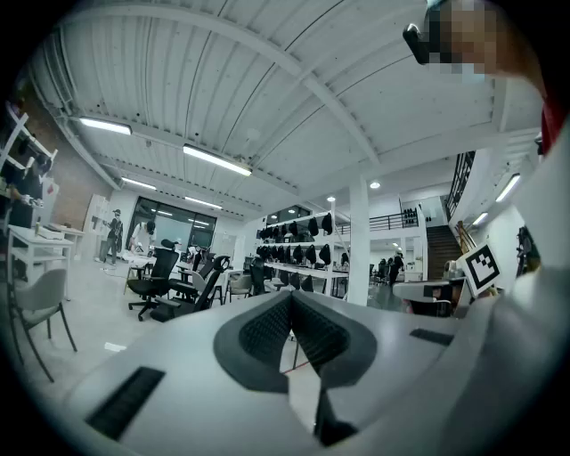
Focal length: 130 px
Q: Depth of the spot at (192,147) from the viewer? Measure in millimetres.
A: The depth is 1593 mm.
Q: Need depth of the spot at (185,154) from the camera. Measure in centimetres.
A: 216.8 cm from the camera.
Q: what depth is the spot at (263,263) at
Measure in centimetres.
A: Roughly 213.5 cm.
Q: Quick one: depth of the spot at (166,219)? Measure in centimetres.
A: It's roughly 366.7 cm from the lens.
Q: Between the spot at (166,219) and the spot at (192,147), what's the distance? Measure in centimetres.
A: Best guess: 357.4 cm.
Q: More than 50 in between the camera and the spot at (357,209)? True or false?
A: True.
